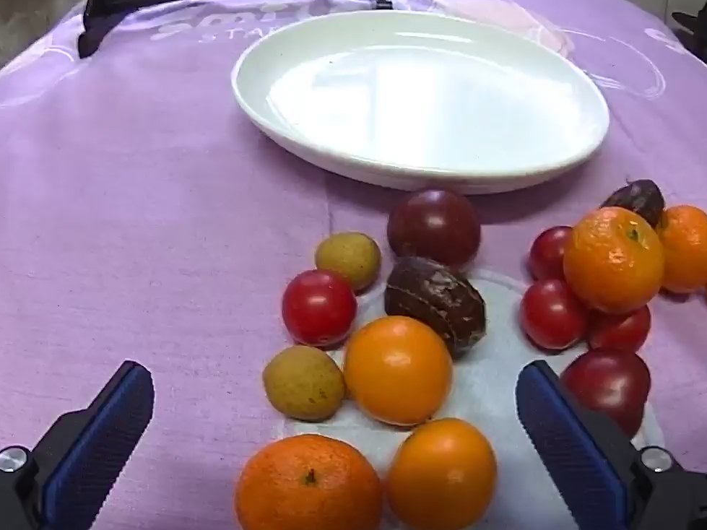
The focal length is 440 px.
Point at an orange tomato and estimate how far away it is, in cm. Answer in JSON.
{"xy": [398, 365], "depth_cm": 13.9}
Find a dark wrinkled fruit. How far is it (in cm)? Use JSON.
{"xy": [422, 290], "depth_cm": 15.4}
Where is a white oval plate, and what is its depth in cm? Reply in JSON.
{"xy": [406, 101], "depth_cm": 29.9}
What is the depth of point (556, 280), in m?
0.17
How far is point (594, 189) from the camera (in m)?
0.24
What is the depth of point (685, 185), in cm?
24.2
